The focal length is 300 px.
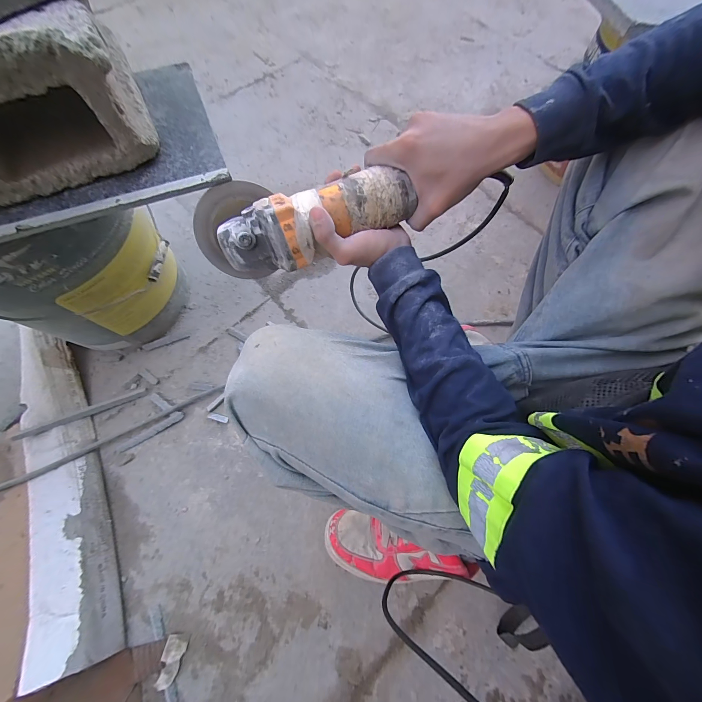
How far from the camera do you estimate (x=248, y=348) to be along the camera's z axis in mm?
264

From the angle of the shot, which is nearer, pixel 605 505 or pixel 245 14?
pixel 605 505

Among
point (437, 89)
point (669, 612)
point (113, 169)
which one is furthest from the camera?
point (437, 89)

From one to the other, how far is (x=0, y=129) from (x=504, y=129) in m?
0.442

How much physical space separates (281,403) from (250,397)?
2.6 centimetres

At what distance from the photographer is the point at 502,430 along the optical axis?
0.245 m

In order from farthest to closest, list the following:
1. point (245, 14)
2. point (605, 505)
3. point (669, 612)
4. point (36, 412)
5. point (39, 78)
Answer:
point (245, 14) > point (36, 412) > point (39, 78) > point (605, 505) > point (669, 612)

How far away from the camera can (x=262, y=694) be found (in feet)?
1.416

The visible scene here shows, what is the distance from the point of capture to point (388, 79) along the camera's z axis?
935 mm

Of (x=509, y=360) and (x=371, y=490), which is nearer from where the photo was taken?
(x=371, y=490)

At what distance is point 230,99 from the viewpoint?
848 mm

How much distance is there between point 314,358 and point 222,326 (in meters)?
0.434

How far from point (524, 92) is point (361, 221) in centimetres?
111.4

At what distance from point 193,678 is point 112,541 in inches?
9.26

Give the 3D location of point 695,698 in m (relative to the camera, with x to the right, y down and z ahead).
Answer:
(0.099, 0.100, 0.085)

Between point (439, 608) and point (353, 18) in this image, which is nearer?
point (439, 608)

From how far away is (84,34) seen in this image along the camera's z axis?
0.741 feet

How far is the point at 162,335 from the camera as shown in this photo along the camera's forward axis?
0.600 meters

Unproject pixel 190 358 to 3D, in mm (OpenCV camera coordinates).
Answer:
(-319, 15, 592)

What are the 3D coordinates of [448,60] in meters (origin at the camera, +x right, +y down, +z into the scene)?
(0.310, -0.929, 0.951)

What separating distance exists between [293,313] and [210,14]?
1.178 metres

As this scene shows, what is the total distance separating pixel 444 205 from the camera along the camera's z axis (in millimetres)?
295

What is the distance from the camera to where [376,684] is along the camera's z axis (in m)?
0.438
